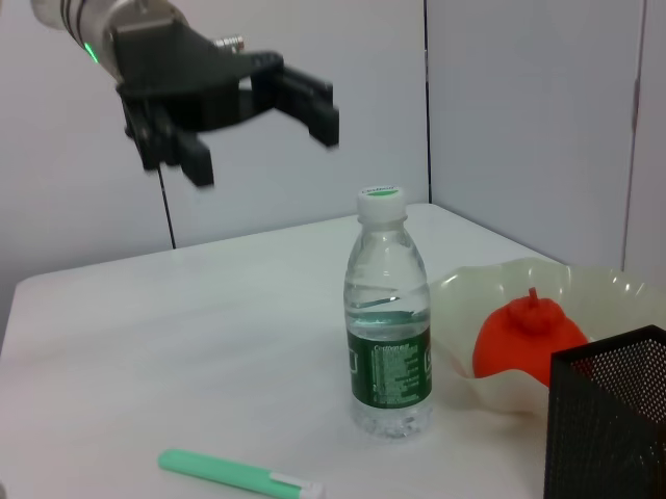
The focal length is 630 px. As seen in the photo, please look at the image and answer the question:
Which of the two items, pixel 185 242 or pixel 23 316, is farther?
pixel 185 242

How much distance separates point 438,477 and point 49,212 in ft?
2.04

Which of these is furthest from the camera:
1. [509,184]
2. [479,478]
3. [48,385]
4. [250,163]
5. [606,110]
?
[250,163]

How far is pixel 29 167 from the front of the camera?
0.79 metres

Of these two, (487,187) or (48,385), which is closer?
(48,385)

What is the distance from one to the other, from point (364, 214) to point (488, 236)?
1.496 ft

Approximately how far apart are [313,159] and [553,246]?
357mm

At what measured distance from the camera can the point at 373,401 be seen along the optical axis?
439 mm

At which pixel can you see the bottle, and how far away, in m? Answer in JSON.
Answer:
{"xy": [387, 323], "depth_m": 0.417}

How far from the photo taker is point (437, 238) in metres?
0.84

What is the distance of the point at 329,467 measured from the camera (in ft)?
1.41

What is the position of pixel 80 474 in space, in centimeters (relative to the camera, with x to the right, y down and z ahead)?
(-18.0, 15.6, 44.2)

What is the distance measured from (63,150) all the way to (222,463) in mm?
525

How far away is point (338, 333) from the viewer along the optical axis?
61.0 centimetres

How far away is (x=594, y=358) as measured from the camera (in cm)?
34.6

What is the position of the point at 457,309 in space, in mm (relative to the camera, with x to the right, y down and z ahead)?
(106, 53, 567)

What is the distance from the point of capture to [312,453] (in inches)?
17.47

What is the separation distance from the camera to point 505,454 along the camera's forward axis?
0.43m
